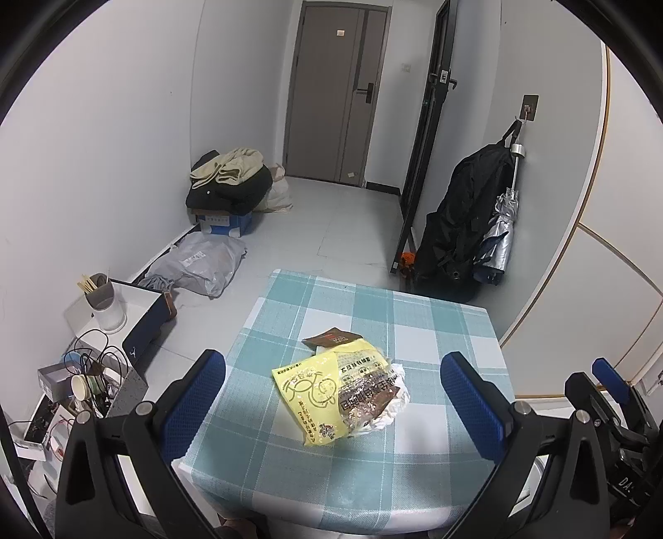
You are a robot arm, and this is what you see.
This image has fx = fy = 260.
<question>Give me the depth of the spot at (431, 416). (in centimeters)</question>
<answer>28.3 cm</answer>
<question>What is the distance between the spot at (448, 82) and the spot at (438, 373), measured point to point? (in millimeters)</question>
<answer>1018 mm</answer>
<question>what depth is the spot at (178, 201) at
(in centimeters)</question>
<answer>108.5 cm</answer>
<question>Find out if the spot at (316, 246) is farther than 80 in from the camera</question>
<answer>no</answer>
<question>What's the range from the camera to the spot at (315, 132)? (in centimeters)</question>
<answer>218.8 cm</answer>
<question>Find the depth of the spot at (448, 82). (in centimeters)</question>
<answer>68.2 cm</answer>
